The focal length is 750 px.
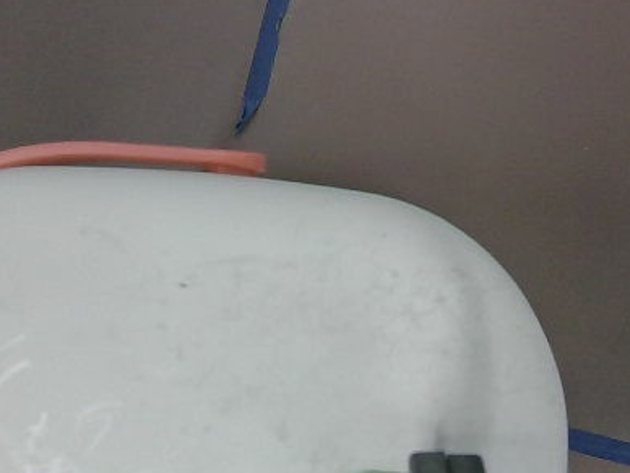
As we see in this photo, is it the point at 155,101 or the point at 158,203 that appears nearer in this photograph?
the point at 158,203

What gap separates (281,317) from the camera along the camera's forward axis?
0.537 feet

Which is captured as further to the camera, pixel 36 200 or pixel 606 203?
pixel 606 203

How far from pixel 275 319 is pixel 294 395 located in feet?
0.06

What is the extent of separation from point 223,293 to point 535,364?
0.07 m

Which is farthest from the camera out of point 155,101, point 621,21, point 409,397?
point 155,101

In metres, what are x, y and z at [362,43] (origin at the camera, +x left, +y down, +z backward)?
(-0.022, -0.090, -0.346)

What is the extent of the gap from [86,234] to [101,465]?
50 mm

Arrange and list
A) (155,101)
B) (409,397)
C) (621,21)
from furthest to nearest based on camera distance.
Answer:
(155,101) > (621,21) > (409,397)

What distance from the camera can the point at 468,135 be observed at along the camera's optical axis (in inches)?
13.35

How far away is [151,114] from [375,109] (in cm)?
10.5

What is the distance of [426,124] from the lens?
34.2 centimetres

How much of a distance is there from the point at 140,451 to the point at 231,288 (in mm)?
40

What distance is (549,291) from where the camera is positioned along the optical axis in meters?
0.33

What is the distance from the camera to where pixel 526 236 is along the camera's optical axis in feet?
1.10

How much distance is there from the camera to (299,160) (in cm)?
35.2

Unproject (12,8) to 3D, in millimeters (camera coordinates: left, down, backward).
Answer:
(143, -108, -371)

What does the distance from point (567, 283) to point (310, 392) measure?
20.6 centimetres

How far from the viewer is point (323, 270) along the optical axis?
0.16 m

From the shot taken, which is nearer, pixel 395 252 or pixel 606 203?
pixel 395 252

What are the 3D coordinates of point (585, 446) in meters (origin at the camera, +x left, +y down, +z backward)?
(-0.123, 0.096, -0.333)

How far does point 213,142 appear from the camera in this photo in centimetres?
35.8

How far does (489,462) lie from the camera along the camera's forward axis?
16.0 centimetres
